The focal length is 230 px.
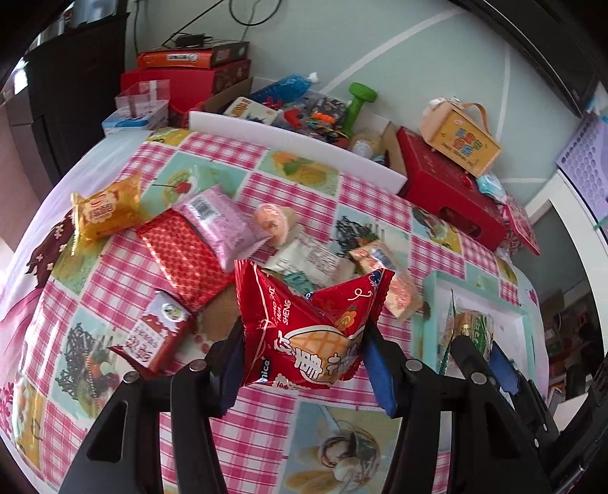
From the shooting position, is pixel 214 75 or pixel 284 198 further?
pixel 214 75

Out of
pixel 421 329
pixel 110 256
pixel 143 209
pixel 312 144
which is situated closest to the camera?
pixel 110 256

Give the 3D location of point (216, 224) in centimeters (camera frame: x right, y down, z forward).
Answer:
(-8.5, -3.6, 21.7)

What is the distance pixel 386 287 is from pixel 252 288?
0.07 metres

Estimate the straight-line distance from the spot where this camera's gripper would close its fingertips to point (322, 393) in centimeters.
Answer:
10.9

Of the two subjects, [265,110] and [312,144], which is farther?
[265,110]

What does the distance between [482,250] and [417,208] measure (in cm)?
17.7

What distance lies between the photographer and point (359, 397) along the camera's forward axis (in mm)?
198

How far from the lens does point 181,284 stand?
20.0 centimetres

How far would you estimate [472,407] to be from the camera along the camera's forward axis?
4.9 centimetres

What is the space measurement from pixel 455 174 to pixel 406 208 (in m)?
0.28

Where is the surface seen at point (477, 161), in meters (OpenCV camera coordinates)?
(0.472, -0.272, 0.460)

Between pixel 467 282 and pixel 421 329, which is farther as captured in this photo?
pixel 467 282

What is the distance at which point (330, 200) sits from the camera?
1.024ft

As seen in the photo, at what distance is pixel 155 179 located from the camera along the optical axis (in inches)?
9.96

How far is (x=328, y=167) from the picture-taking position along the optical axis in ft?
1.16

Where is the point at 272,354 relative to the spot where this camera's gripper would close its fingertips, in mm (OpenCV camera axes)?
(-14, 8, -30)

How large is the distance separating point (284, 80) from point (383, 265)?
506 mm

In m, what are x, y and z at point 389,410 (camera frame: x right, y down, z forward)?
(0.030, 0.052, 0.065)

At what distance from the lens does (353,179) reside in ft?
1.14

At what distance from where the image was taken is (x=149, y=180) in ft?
0.82

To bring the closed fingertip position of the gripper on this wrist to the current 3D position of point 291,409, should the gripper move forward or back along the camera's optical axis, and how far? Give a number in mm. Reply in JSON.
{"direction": "forward", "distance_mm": 48}

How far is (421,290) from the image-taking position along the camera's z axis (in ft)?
0.96

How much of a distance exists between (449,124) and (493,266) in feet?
1.15

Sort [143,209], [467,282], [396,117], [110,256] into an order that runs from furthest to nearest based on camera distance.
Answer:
[396,117], [467,282], [143,209], [110,256]

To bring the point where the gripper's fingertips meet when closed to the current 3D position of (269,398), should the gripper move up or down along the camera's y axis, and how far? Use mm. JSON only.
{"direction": "down", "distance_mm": 85}

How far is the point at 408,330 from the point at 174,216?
305 millimetres
